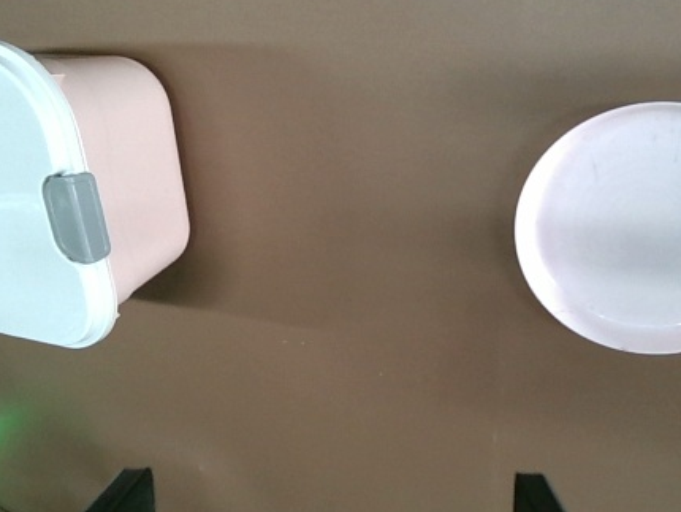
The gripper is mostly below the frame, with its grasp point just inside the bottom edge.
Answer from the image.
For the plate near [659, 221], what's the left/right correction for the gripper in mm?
209 right
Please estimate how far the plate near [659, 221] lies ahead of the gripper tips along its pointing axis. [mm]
272
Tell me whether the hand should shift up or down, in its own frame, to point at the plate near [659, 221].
up
